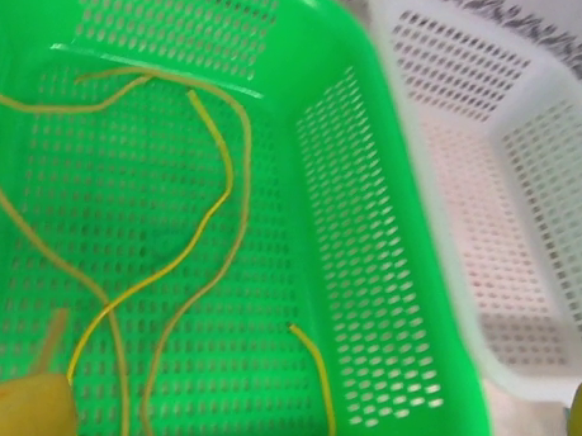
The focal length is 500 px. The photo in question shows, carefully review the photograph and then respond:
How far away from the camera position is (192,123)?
0.380 m

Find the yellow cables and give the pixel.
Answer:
(226, 166)

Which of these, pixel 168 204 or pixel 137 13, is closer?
pixel 168 204

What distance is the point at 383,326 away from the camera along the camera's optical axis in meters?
0.291

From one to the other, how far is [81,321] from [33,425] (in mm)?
204

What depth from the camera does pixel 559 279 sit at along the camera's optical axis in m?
0.455

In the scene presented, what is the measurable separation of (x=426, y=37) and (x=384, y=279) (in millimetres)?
269

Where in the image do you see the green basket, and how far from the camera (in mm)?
(340,27), 378 mm

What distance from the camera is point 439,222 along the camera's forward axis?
11.22 inches

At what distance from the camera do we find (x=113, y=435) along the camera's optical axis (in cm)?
25.2

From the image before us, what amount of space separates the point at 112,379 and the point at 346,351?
5.37 inches

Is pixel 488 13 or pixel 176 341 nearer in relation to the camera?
pixel 176 341

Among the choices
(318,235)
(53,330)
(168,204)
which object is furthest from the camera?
(318,235)

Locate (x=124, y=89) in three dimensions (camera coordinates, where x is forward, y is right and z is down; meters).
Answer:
(0.365, -0.119, -0.092)

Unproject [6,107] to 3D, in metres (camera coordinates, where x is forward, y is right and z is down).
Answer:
(0.309, -0.171, -0.067)

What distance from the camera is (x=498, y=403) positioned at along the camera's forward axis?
0.373 m

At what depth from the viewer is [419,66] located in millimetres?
479

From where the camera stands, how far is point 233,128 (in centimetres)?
39.5

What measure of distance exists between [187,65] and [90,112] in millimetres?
88
